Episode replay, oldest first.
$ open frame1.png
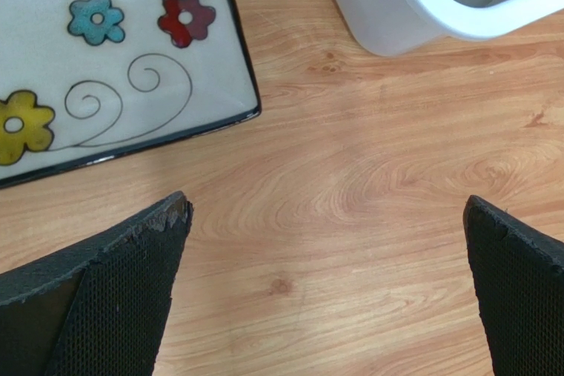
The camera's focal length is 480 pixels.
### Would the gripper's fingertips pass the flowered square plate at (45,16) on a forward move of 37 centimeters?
Yep.

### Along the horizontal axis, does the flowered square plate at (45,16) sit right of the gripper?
Nope.

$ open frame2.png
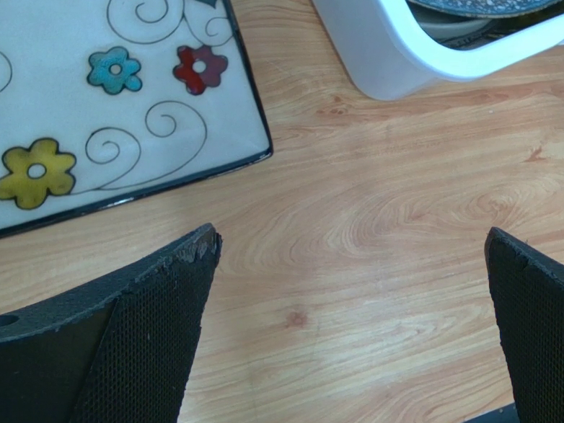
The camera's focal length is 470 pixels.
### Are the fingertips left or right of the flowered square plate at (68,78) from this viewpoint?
Right.

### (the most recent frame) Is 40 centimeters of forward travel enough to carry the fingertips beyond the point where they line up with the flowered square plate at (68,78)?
Yep.

